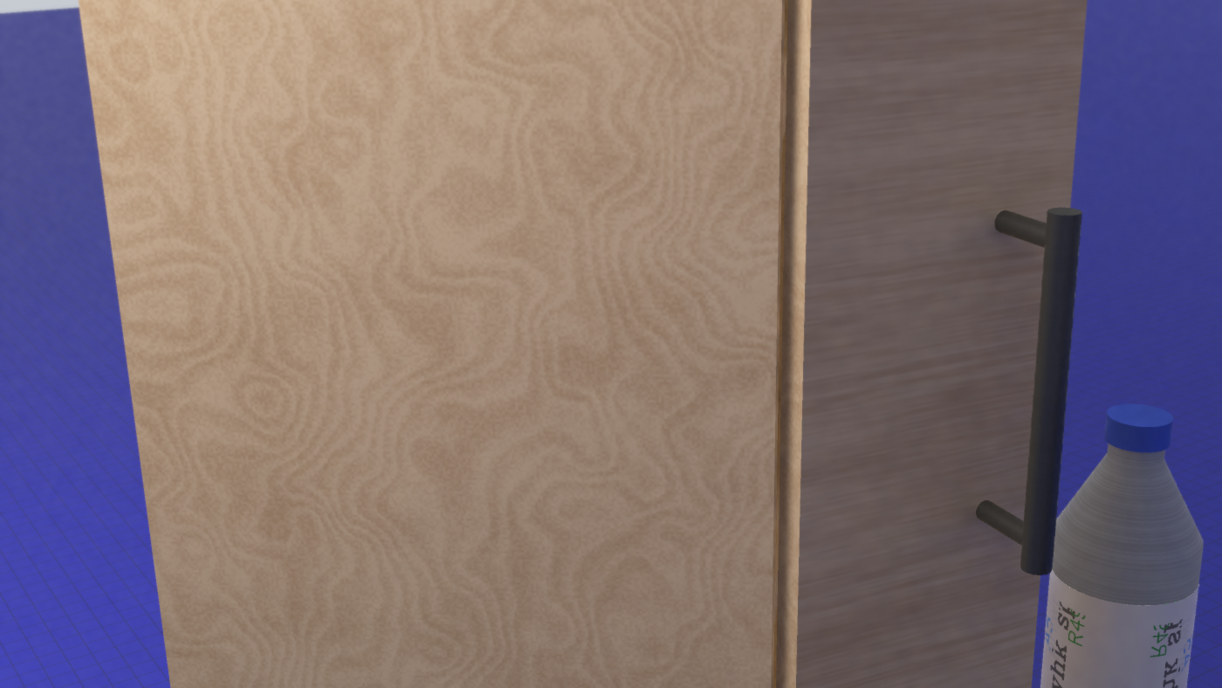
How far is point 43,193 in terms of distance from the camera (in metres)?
2.151

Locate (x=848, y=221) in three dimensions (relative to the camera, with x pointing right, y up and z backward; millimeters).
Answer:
(78, 40, -486)

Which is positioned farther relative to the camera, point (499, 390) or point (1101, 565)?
point (1101, 565)

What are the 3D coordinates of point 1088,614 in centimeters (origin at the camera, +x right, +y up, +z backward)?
(23.0, -13.0, -71.5)

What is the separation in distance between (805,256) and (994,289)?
0.081m

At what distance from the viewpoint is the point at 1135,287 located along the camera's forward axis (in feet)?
5.251

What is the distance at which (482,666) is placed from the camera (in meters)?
0.557

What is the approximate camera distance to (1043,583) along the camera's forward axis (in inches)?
38.53

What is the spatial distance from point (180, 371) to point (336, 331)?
0.063 metres

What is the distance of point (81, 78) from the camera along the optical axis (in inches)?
126.86

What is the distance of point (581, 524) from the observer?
531 mm

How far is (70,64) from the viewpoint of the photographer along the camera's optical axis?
135.23 inches

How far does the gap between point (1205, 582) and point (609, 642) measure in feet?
1.915

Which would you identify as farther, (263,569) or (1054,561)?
(1054,561)

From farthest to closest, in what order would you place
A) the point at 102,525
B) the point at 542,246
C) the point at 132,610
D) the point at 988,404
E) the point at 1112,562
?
the point at 102,525 > the point at 132,610 > the point at 1112,562 > the point at 988,404 > the point at 542,246

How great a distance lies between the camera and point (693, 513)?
0.523 metres

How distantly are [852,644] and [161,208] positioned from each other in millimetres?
292
